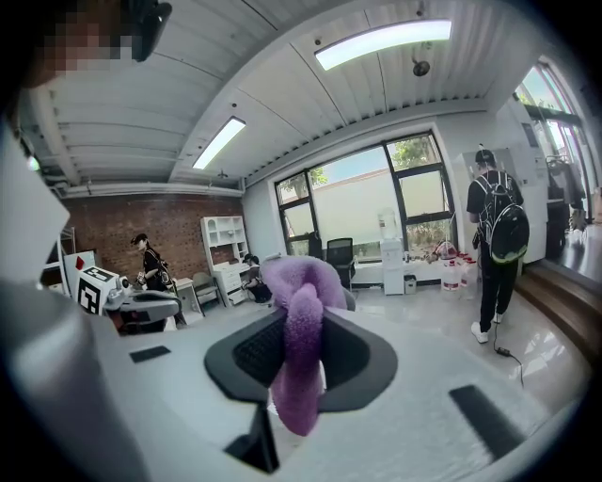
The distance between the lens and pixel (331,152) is 98in.
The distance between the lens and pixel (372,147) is 90in.
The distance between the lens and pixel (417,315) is 51in.
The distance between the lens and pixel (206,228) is 107in.
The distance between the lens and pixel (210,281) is 106in.
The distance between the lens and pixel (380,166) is 90in.
